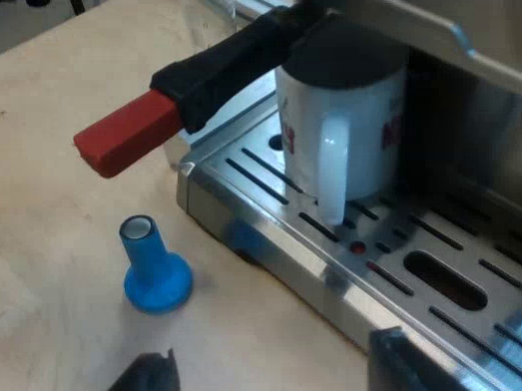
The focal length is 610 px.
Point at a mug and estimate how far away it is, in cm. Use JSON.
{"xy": [341, 120], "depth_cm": 34.8}
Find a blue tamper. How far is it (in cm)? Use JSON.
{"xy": [155, 267], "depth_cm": 42.3}
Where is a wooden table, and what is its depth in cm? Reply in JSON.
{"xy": [20, 250], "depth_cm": 49.7}
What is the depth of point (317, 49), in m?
0.372
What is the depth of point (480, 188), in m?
0.407
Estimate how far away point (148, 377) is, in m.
0.110
